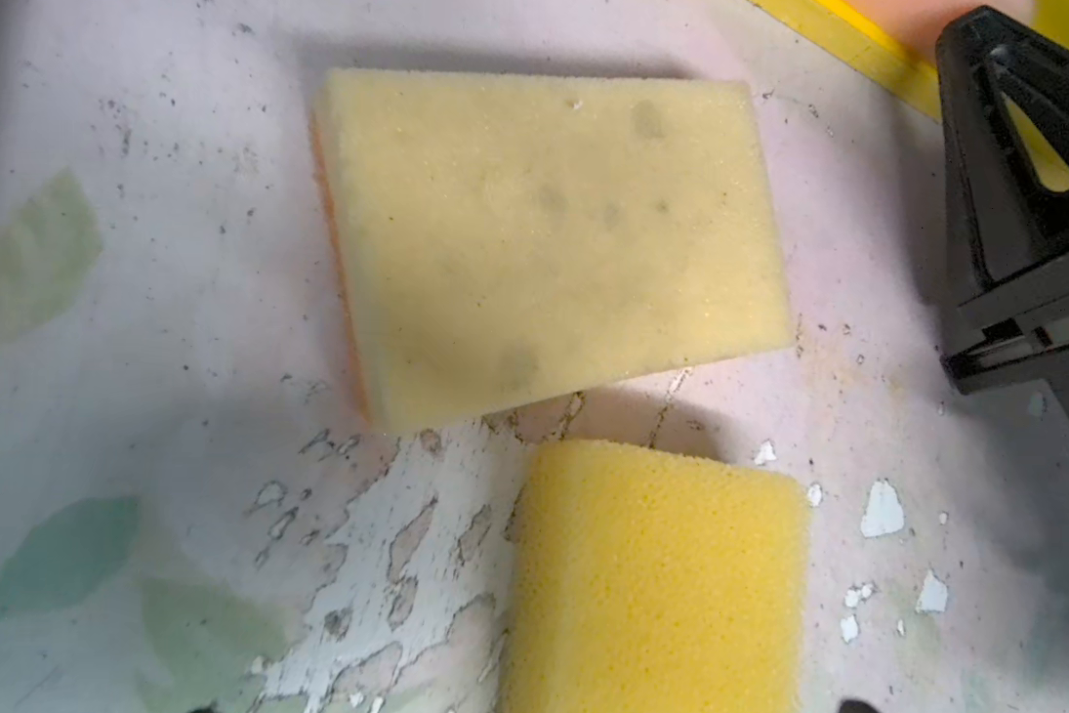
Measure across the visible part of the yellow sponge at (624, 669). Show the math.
Real size ≈ 7.2 cm
Opposite edges: (505, 661), (796, 681)
Apparent size = √((796 − 505)² + (681 − 661)²) = 292 px
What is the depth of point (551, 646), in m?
0.137
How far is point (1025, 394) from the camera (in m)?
0.259
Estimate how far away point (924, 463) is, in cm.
22.8
